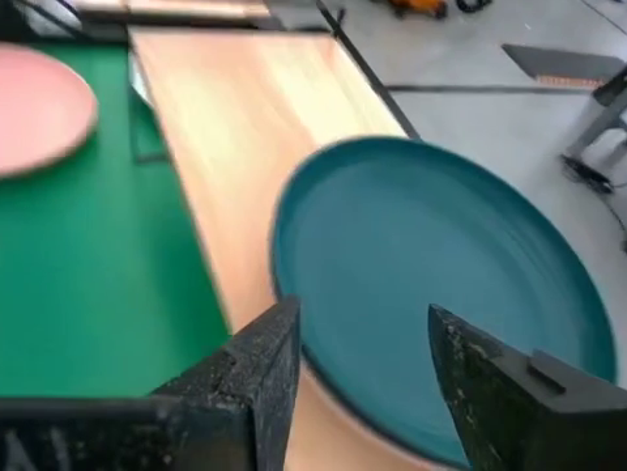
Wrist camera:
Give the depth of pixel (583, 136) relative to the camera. 89.6 inches
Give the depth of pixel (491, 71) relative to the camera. 100.4 inches
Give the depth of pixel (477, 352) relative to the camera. 3.0 inches
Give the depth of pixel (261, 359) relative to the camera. 2.8 inches
